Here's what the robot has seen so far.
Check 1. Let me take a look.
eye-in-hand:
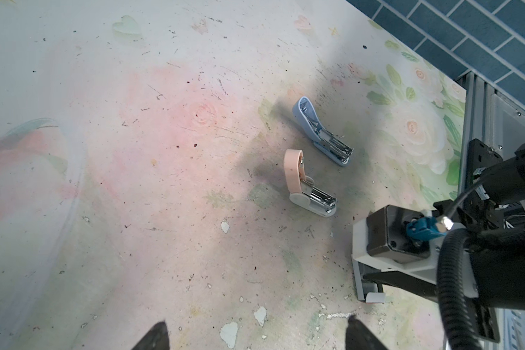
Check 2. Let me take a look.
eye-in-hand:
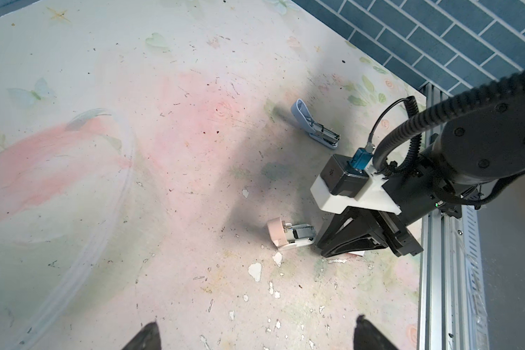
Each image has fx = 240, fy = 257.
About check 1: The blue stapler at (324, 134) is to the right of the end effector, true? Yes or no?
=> Yes.
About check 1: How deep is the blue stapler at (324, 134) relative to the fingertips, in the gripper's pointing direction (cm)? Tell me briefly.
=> It's 27.4 cm.
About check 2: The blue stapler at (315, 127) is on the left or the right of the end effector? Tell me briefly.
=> Should be right.
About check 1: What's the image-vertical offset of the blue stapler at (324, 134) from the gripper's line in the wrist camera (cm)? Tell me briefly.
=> Looks like 0.5 cm up.
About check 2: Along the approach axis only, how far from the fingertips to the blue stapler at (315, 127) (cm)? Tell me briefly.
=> Around 35.7 cm forward.
